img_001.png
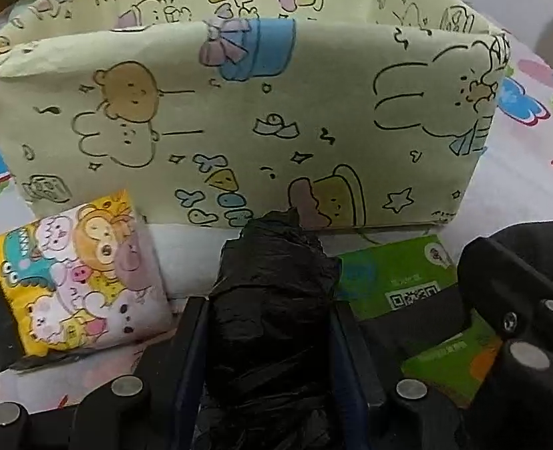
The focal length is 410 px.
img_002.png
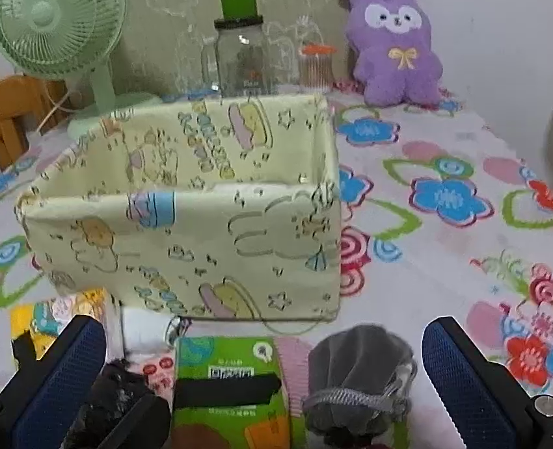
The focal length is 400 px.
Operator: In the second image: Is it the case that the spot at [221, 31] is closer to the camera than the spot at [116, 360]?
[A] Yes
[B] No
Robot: B
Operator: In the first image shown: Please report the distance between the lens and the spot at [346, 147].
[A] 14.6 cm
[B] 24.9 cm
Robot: A
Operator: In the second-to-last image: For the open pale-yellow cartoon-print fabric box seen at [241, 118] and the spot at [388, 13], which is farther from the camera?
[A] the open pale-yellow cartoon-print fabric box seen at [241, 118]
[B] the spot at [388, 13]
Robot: B
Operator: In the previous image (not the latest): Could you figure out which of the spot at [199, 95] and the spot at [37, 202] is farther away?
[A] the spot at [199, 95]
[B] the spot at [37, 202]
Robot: B
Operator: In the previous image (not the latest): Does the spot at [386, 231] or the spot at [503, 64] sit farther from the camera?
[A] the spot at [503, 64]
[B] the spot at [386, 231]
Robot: B
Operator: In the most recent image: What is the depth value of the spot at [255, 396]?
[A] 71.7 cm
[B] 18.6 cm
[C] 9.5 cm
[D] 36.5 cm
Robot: B
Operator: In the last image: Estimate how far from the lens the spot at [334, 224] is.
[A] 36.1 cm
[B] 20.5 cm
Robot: B
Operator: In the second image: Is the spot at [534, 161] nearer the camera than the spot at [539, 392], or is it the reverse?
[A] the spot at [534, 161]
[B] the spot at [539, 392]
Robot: B
